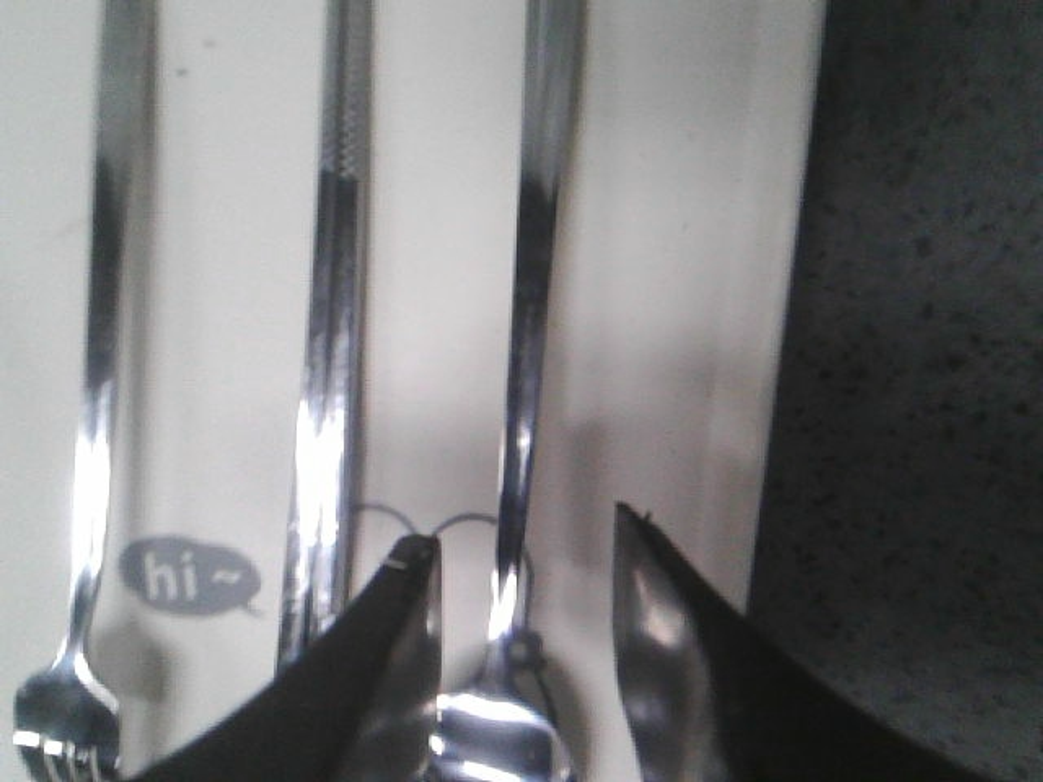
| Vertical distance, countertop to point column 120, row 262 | 0.0 centimetres |
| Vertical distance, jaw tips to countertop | 4.3 centimetres |
